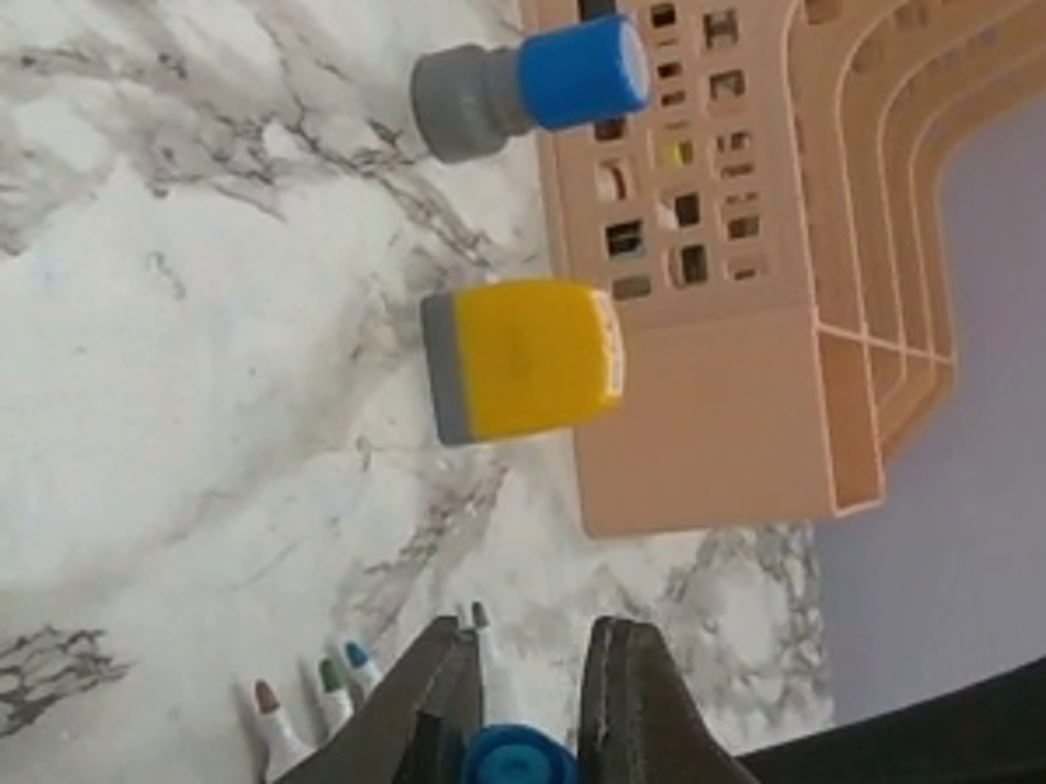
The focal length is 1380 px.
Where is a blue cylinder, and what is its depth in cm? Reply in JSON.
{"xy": [585, 75], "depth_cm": 37.9}
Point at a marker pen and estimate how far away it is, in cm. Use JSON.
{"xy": [516, 778], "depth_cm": 12.7}
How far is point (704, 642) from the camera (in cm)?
58.1
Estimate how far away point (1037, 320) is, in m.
0.745
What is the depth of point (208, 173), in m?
0.305
